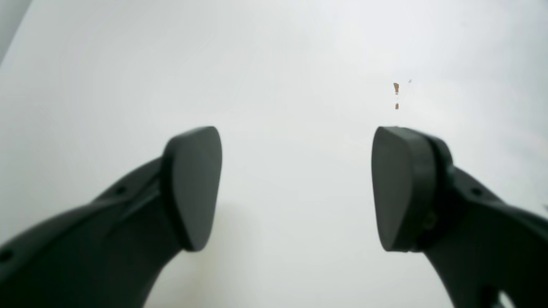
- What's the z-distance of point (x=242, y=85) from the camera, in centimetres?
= 26.2
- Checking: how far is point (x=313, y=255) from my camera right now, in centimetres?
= 18.4
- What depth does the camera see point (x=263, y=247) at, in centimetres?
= 19.8
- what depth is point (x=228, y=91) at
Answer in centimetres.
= 26.5
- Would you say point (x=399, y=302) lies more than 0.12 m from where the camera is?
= yep
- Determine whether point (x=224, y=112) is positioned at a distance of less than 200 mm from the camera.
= nope
